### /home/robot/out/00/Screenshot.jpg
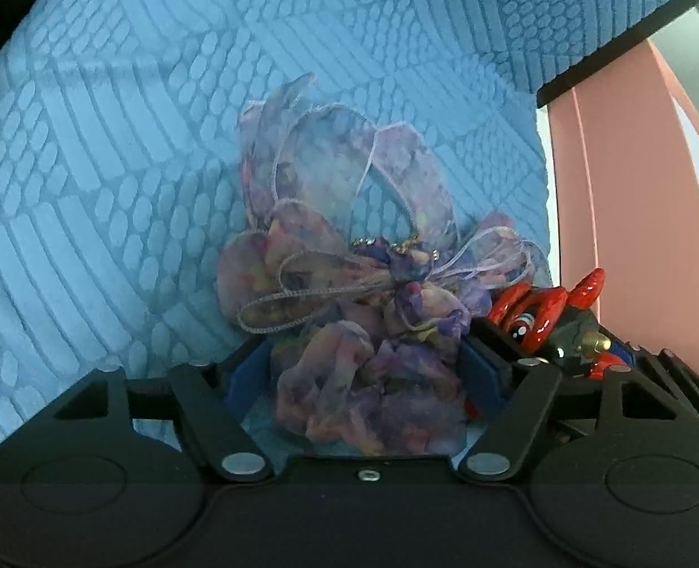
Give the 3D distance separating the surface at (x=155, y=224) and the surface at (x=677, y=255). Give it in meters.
about 0.281m

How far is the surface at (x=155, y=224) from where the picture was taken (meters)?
about 0.152m

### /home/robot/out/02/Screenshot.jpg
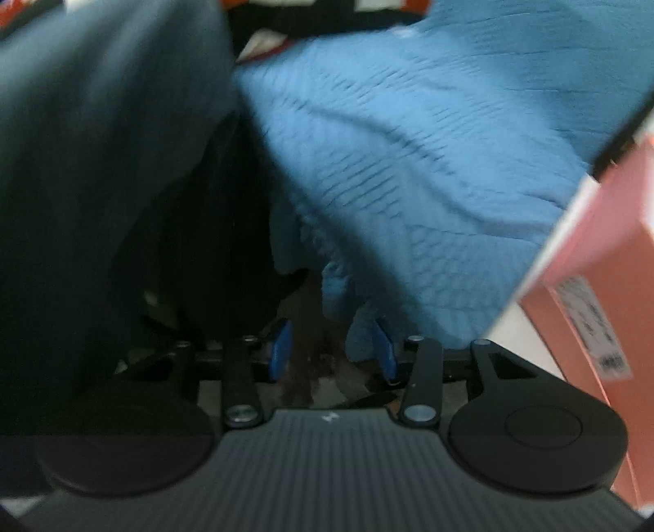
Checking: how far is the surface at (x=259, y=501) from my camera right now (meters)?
about 0.034m

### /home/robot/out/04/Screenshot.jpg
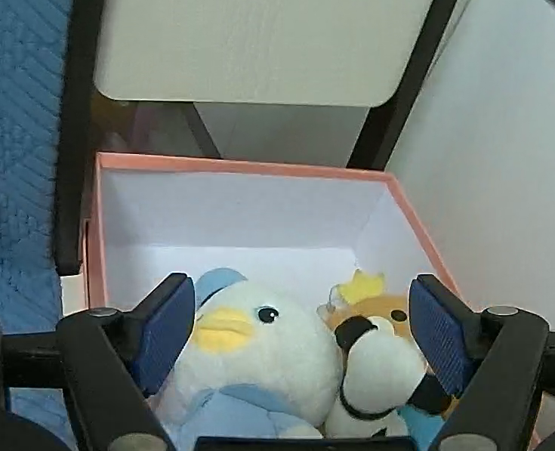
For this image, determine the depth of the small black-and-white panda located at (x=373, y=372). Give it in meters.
about 0.388m

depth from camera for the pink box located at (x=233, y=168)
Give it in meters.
about 0.507m

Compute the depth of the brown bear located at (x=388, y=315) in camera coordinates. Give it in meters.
about 0.471m

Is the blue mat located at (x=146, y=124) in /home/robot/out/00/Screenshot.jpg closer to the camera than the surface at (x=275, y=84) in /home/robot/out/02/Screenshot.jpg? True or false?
true

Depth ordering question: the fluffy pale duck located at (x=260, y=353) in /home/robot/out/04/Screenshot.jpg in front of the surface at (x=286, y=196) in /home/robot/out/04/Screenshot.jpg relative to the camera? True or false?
true

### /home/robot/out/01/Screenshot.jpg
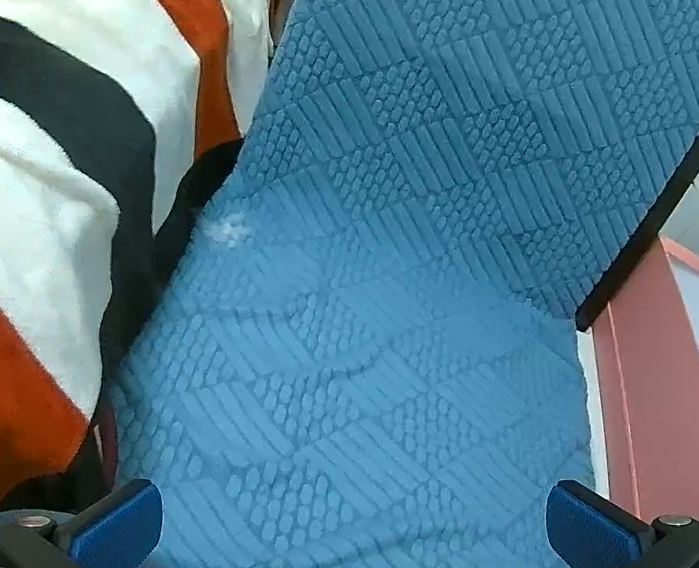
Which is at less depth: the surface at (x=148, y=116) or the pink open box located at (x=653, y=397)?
the surface at (x=148, y=116)

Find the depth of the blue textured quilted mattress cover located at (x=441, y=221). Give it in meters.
about 0.530m

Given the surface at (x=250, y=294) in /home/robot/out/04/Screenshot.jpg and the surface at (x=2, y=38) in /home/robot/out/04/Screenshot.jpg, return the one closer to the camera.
the surface at (x=2, y=38) in /home/robot/out/04/Screenshot.jpg

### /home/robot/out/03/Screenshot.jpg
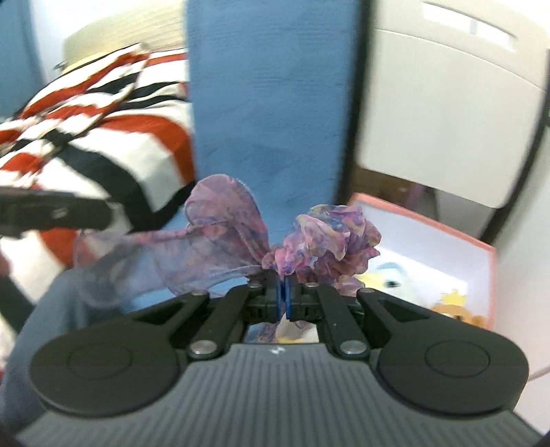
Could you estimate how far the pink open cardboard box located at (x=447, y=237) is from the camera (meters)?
about 0.365m

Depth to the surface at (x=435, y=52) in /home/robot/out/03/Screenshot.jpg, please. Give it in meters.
about 0.248m

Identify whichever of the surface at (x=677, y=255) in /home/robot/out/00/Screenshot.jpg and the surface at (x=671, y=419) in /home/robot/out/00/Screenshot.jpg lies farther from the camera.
the surface at (x=677, y=255) in /home/robot/out/00/Screenshot.jpg

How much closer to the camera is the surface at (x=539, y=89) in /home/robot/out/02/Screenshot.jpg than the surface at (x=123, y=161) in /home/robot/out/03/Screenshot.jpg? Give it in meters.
0.225m

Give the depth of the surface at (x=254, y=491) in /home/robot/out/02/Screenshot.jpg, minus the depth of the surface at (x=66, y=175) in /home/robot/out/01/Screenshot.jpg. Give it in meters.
-0.222m

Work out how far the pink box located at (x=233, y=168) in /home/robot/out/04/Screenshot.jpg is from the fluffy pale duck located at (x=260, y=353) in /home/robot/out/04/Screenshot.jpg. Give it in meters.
about 0.189m

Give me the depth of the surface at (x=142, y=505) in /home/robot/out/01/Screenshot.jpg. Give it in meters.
about 0.120m

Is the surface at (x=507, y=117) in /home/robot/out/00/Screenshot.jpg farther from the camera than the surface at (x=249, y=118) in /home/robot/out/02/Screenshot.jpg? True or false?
true

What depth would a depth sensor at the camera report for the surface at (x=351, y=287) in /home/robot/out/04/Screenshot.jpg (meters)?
about 0.503m

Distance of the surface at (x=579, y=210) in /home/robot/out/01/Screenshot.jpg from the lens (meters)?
about 0.496m

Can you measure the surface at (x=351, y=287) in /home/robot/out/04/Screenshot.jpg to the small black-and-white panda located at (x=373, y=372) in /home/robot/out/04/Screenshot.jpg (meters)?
about 0.125m

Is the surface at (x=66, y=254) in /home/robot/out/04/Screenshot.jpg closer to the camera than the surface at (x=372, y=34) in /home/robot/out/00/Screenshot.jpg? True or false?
false

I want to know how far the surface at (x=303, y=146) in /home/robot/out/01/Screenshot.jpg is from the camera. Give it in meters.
about 0.501m

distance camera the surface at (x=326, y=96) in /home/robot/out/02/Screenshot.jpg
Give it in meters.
about 0.261m

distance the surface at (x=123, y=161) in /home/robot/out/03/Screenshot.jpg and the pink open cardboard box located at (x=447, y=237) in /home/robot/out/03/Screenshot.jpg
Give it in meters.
about 0.697m

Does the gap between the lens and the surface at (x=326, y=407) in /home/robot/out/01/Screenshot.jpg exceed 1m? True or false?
false

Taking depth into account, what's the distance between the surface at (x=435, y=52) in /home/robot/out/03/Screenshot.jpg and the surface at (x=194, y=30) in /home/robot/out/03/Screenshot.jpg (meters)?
about 0.438m

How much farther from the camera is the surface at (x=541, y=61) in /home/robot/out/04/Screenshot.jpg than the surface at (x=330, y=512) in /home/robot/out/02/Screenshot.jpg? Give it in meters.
0.467m

